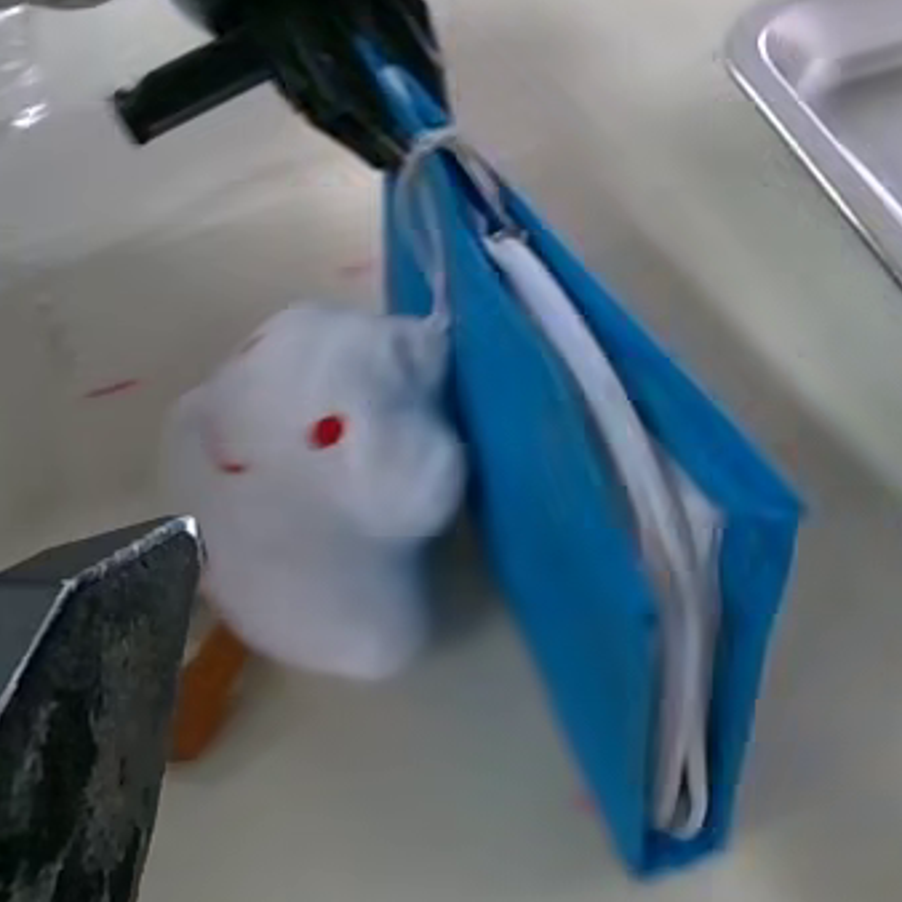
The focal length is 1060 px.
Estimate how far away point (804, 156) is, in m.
0.284
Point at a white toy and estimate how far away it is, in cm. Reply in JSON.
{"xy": [316, 471], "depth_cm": 19.6}
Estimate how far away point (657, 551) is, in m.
0.140
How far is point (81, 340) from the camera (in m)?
0.312
